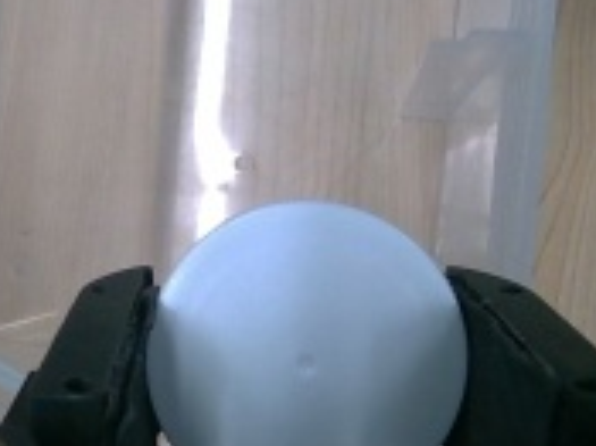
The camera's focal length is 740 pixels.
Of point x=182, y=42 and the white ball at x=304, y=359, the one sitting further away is point x=182, y=42.
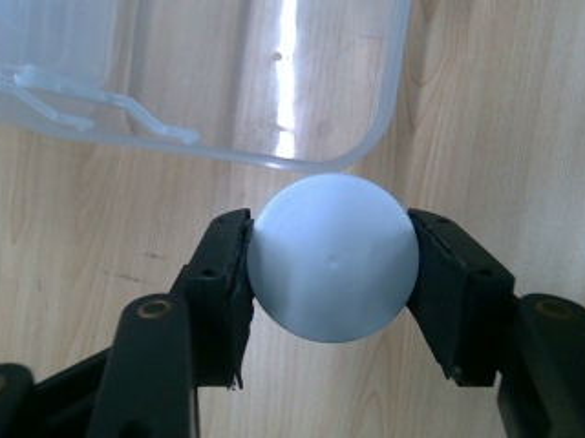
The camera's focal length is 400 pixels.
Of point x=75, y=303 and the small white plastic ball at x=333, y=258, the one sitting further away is point x=75, y=303.
